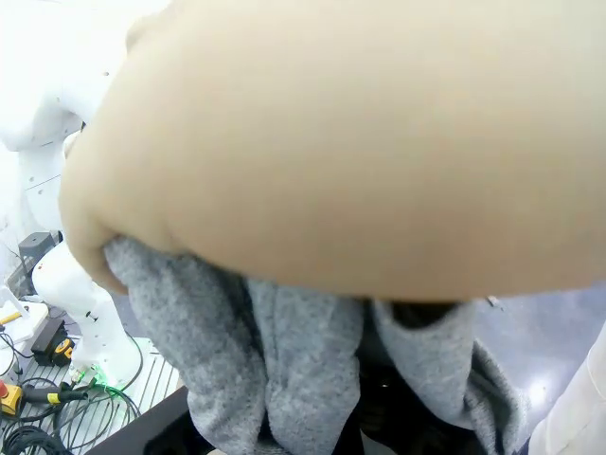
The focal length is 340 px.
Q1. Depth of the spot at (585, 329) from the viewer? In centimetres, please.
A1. Approximately 177.2 centimetres.

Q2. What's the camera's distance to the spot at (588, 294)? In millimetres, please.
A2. I'd say 2108 millimetres.

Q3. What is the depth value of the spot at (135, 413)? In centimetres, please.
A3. I'd say 65.8 centimetres.

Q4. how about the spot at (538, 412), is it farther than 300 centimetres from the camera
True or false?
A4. False.

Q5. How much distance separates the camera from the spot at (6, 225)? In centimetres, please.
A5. Maybe 206.8 centimetres.

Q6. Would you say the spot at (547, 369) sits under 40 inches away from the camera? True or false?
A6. False.

